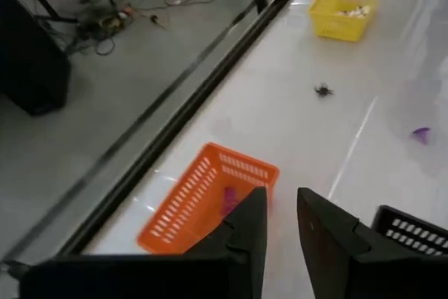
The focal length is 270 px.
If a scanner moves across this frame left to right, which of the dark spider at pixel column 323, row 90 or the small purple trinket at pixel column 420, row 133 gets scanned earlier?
the dark spider

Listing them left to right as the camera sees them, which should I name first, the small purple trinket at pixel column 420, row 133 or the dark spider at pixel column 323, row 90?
the dark spider

